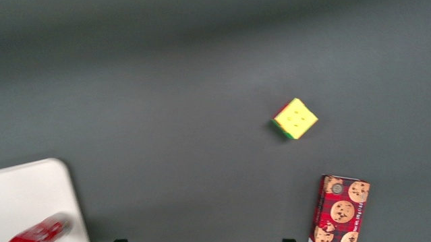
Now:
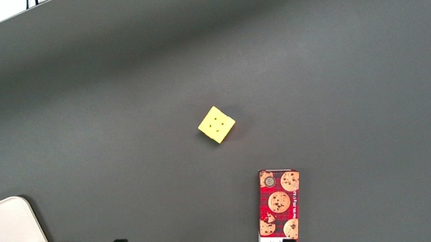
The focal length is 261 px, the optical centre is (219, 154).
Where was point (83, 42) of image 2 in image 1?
[160, 2]
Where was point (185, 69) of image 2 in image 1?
[266, 52]
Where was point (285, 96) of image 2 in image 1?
[367, 100]
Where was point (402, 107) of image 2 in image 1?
out of view
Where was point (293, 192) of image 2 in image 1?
[359, 204]
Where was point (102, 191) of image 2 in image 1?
[150, 169]
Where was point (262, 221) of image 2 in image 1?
[320, 229]
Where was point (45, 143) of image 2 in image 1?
[96, 106]
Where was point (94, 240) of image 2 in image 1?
[131, 220]
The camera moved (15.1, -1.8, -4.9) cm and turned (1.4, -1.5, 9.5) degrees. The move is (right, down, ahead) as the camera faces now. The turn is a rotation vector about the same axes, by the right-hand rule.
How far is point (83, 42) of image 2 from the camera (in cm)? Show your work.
In image 1: (160, 2)
Lens distortion: small
With the camera's turn undone = (160, 2) rotated by (-1.4, 1.5, -9.5) degrees = (145, 22)
Parallax in x = 145 − 83 = 62 px
Pixels from centre = 145 − 219 = -74 px
Depth = (focal length × move right − pixels from centre × move ahead) / parallax = (261 × 15.1 − (-74) × (-4.9)) / 62 = (3941.1 − 362.6) / 62 = 3578.5 / 62 = 57.7 cm
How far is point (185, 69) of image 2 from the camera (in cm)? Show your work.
In image 1: (266, 52)
Lens distortion: small
With the camera's turn undone = (266, 52) rotated by (-1.4, 1.5, -9.5) degrees = (256, 52)
Parallax in x = 256 − 185 = 71 px
Pixels from centre = 256 − 219 = 37 px
Depth = (focal length × move right − pixels from centre × move ahead) / parallax = (261 × 15.1 − 37 × (-4.9)) / 71 = (3941.1 − (-181.3)) / 71 = 4122.4 / 71 = 58.1 cm
